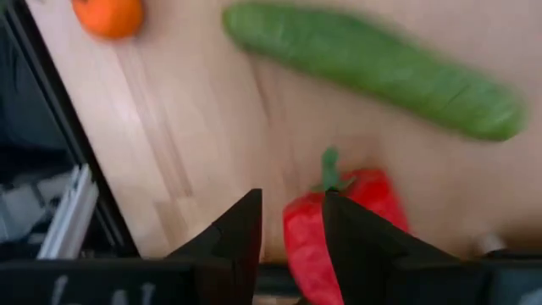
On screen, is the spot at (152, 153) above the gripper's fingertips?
yes
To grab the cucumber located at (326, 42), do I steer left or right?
right
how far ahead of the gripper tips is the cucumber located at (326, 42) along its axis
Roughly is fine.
0.05 m
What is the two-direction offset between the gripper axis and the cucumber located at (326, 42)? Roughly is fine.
0.02 m to the right / 0.06 m up
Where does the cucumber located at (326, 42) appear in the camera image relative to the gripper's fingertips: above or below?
above
